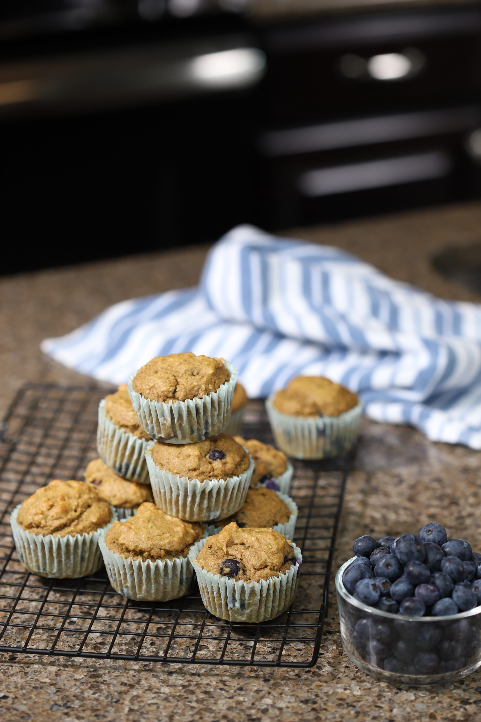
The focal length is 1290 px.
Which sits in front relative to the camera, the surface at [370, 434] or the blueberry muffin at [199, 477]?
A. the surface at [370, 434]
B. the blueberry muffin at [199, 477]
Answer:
B
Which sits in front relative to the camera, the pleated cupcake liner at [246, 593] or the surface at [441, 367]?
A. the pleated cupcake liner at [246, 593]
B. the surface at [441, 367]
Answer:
A
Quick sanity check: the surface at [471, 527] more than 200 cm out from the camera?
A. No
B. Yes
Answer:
A
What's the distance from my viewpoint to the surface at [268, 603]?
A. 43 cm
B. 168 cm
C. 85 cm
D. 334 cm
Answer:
C
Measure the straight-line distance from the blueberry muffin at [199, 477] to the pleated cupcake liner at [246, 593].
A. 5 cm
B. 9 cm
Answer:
B
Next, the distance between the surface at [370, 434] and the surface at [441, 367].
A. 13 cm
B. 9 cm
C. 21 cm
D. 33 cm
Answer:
B
